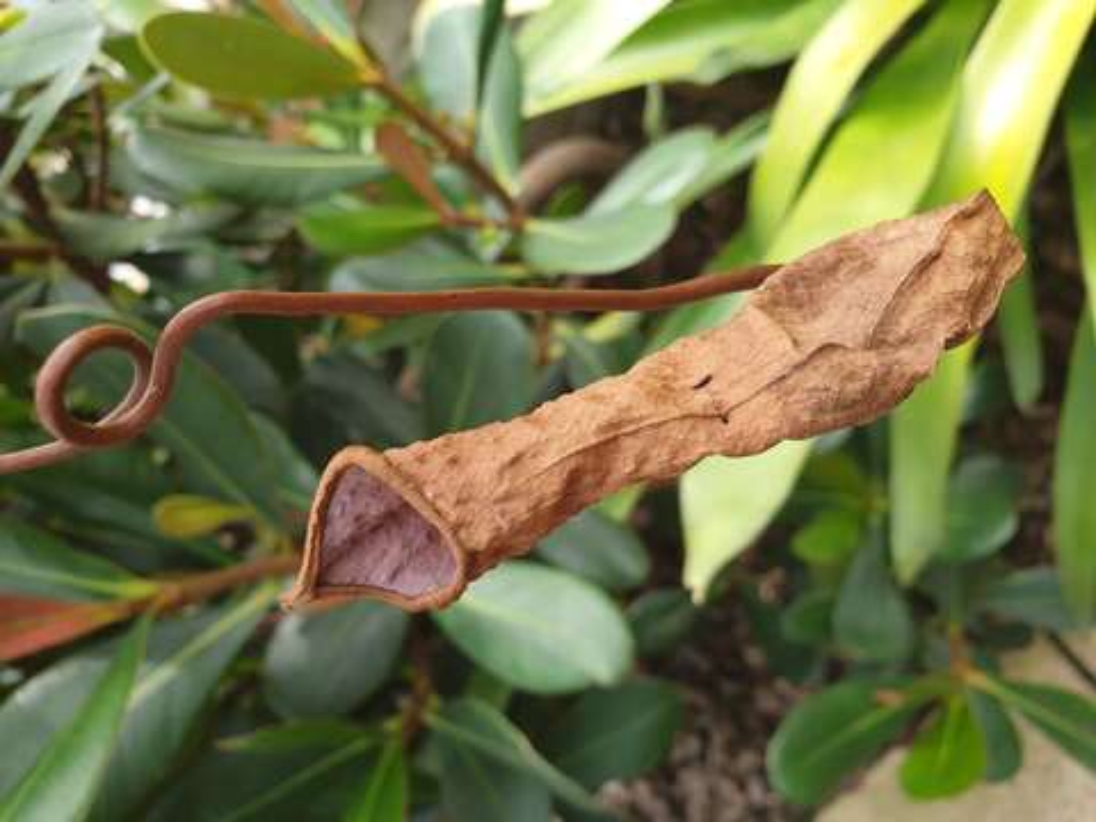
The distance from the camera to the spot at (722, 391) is 24.1 centimeters.
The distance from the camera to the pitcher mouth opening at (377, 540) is 23.8 centimeters.
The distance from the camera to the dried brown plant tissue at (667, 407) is 23.8 centimeters.
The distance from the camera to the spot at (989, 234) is 25.0 centimeters.
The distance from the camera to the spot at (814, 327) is 24.8 centimeters.
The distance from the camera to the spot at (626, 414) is 23.7 centimeters.
